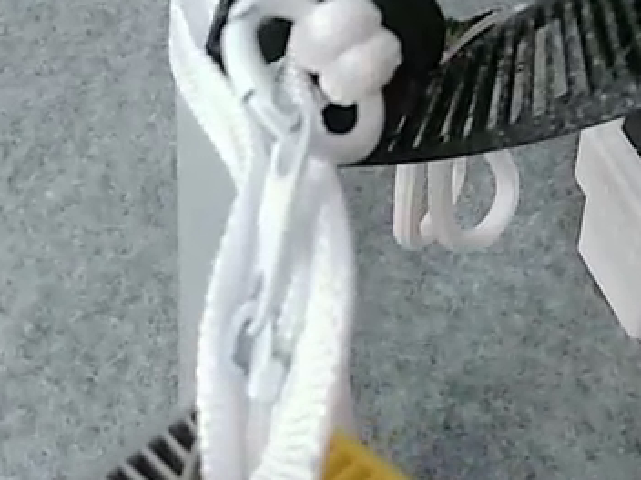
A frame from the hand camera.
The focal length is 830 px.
1. Depth-wise, the pouch @ column 274, row 286 or the surface at column 530, row 417: which comes first?
(1) the pouch @ column 274, row 286
(2) the surface at column 530, row 417
(1) the pouch @ column 274, row 286
2. Depth of the surface at column 42, row 357 from the viewer?
(1) 63.5 centimeters
(2) 31.5 centimeters
(3) 128.1 centimeters
(2) 31.5 centimeters
3. What's the camera's distance to the surface at column 173, row 230?
(1) 32.2 centimeters
(2) 67.1 centimeters
(1) 32.2 centimeters
4. How far does the surface at column 421, row 308 lie from the point of view of this shot?
(1) 126.1 centimeters
(2) 29.3 centimeters
(3) 60.8 centimeters
(2) 29.3 centimeters
